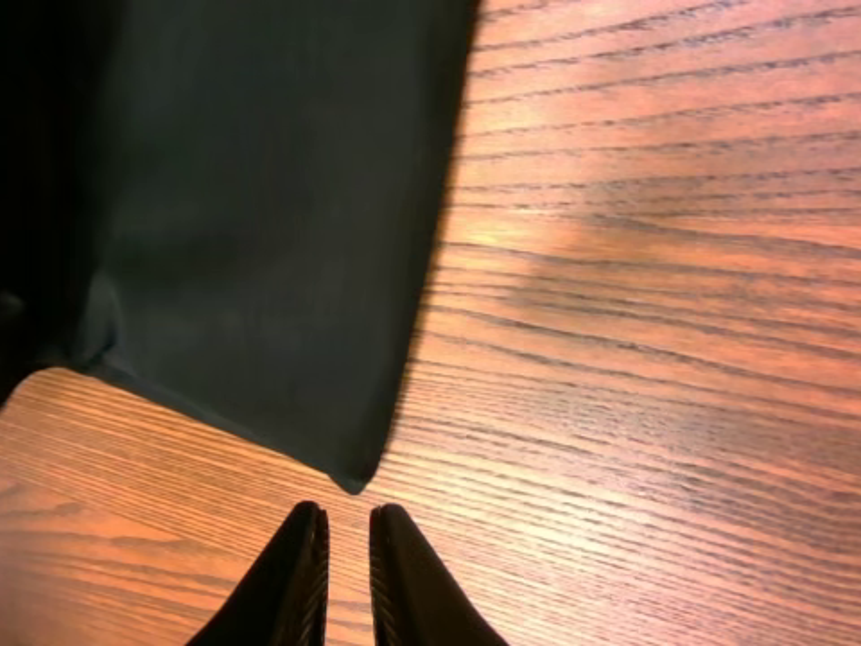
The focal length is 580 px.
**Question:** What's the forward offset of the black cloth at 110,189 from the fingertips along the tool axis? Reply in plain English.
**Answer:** Moving straight along its axis, the tool tip reaches the level of the black cloth at 110,189 after 15.8 centimeters.

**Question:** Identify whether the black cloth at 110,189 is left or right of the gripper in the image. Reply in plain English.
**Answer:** The black cloth at 110,189 lies to the gripper's left.

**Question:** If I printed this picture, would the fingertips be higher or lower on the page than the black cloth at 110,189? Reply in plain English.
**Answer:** The fingertips are lower in the picture.

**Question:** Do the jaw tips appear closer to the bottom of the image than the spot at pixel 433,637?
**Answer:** No.

